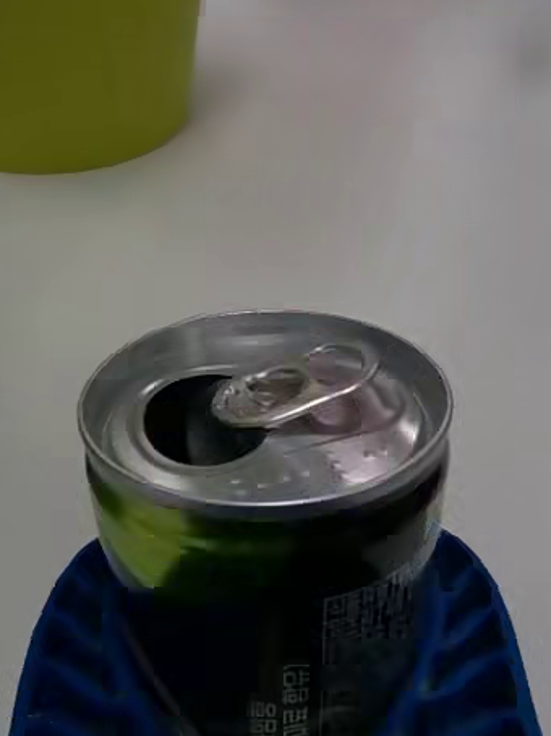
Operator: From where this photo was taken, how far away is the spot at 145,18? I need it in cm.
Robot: 27.7 cm.
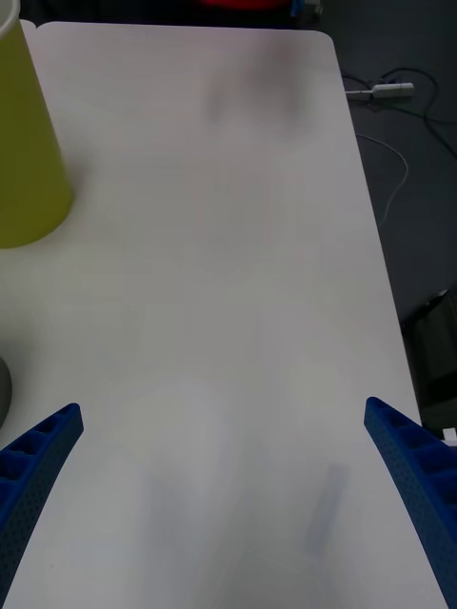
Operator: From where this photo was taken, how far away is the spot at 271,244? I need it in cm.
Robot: 49.7 cm.
